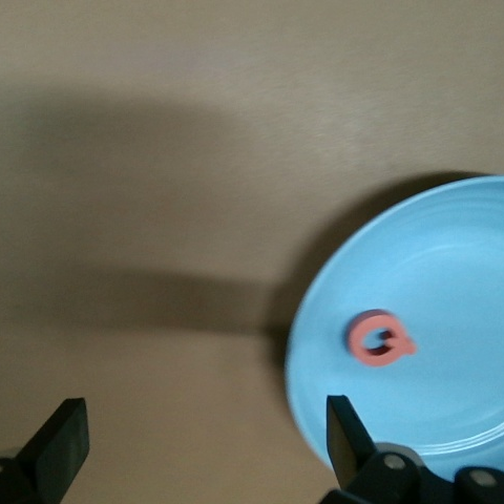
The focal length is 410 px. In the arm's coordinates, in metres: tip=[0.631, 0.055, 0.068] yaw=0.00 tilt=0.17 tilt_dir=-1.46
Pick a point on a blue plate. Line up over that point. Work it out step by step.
Blue plate: pixel (484, 263)
Where the gripper would land: (211, 323)
Gap right in the picture ≈ 0.152 m
Gap up in the picture ≈ 0.035 m
Picture right, in the arm's axes = (cos(yaw), sin(yaw)) = (cos(0.00), sin(0.00)) = (1.000, 0.000)
Picture up, in the arm's axes = (-sin(yaw), cos(yaw)) = (0.000, 1.000)
Move = gap right · picture right + gap up · picture up = 0.152 · (1.000, 0.000) + 0.035 · (0.000, 1.000) = (0.152, 0.035) m
Goal = tip + move = (0.631, 0.055) + (0.152, 0.035) = (0.783, 0.090) m
Length of the move = √(0.152² + 0.035²) = 0.156 m
Lined up before moving (within 0.02 m)? 0.156 ≥ 0.02, so no
